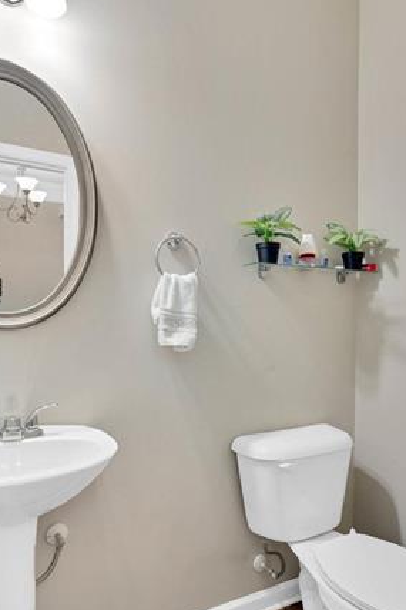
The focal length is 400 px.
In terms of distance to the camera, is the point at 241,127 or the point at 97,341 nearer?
the point at 97,341

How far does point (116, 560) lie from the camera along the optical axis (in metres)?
1.26

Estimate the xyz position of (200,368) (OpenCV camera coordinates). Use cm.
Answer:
(-1, 24, 145)

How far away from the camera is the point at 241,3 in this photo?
162 centimetres

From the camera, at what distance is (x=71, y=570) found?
3.93ft

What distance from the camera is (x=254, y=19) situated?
1637 millimetres

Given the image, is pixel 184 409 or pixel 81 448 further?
pixel 184 409

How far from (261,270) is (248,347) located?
307 mm

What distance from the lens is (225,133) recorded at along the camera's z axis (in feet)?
5.07

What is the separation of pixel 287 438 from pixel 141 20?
154cm

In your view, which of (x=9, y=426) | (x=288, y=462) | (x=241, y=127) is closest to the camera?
(x=9, y=426)

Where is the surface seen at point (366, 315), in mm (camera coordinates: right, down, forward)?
(734, 53, 1771)

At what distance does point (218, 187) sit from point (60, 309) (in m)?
0.73

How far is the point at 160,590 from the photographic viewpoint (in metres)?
1.33

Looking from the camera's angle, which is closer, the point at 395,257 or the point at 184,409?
the point at 184,409

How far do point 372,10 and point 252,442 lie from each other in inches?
75.8

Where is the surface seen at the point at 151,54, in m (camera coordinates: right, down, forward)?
(-0.17, -0.85, 1.43)

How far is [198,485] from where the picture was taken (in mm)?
1420

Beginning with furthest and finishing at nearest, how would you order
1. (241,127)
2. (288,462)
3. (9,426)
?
1. (241,127)
2. (288,462)
3. (9,426)

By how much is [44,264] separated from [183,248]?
468 millimetres

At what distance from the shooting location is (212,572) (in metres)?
1.42

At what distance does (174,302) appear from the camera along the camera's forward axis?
1.32 metres

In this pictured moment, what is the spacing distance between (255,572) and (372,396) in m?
0.88
